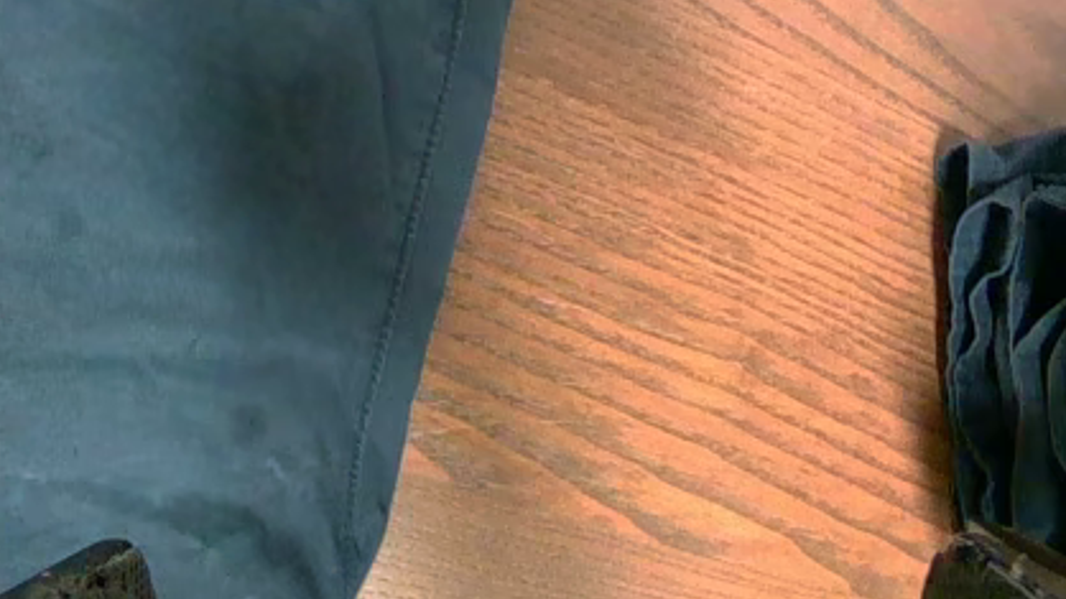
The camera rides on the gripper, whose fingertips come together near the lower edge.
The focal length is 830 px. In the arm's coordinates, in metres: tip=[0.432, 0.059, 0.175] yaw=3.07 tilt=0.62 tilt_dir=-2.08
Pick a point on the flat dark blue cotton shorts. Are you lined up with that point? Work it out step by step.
Flat dark blue cotton shorts: at (24, 289)
Spot straight below the gripper: (378, 445)
Gap right in the image ≈ -0.089 m
Gap up in the image ≈ 0.042 m
Image right, in the arm's axes = (cos(yaw), sin(yaw)) = (cos(3.07), sin(3.07)) = (-0.997, 0.072)
Image up, in the arm's axes = (-sin(yaw), cos(yaw)) = (-0.072, -0.997)
Move = gap right * image right + gap up * image up = -0.089 * (-0.997, 0.072) + 0.042 * (-0.072, -0.997) = (0.086, -0.048) m
New position = tip + move = (0.432, 0.059) + (0.086, -0.048) = (0.518, 0.011) m
Length of the move = sqrt(0.086^2 + (-0.048)^2) = 0.098 m
Lined up (within 0.02 m)? 0.098 >= 0.02, so no
